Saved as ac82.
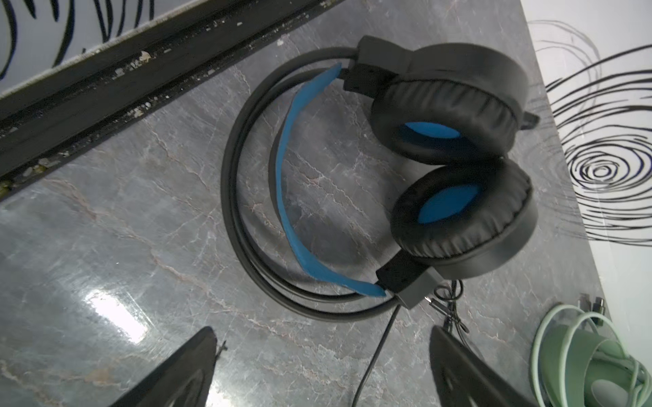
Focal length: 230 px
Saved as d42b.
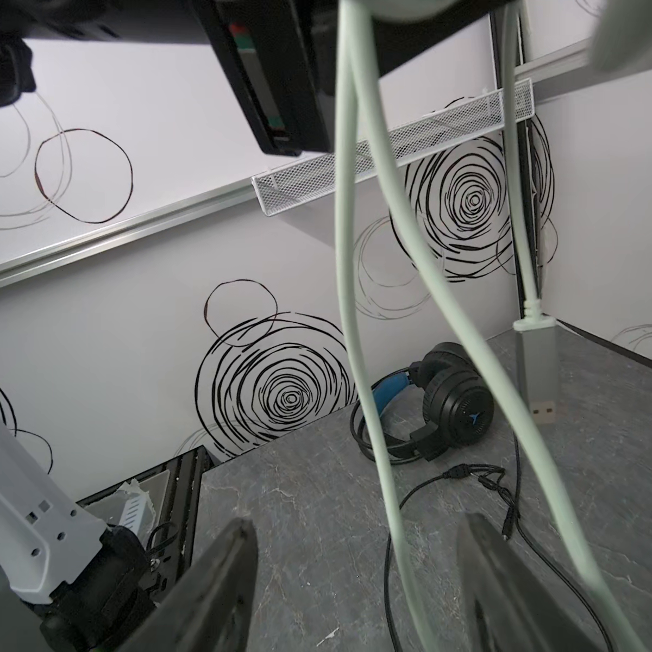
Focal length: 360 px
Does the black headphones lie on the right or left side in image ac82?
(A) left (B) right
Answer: (B)
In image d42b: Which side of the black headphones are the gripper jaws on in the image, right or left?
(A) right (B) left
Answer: (B)
